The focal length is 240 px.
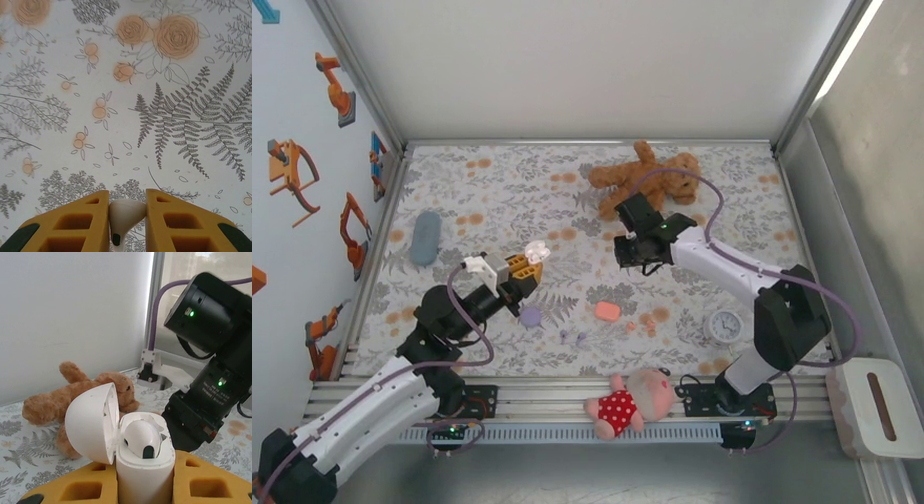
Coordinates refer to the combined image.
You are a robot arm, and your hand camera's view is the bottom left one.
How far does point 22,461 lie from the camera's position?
1.449 ft

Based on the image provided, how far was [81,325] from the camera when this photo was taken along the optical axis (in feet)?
2.556

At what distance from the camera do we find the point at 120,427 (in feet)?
0.308

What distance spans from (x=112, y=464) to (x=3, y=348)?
64.6 cm

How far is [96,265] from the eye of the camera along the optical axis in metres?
0.742

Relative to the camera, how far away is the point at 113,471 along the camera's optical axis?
0.252 feet

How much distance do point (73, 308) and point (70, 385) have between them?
0.304 m

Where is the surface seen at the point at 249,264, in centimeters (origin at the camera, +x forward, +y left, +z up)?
(69.8, -38.0, 35.0)

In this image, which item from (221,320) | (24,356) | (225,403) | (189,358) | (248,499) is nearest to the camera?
(248,499)

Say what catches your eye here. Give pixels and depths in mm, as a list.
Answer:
- white charging case [143,490]: 74 mm

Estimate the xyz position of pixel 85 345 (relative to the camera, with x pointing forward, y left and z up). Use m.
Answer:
(0.820, 0.139, 0.111)

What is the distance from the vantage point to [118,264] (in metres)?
0.796

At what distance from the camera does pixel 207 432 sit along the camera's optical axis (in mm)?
254

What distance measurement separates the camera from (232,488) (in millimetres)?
63

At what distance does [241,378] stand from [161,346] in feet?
2.589

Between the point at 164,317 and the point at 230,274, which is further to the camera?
the point at 164,317

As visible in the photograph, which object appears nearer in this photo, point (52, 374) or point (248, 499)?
point (248, 499)

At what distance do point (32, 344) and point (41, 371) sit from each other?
9.0cm
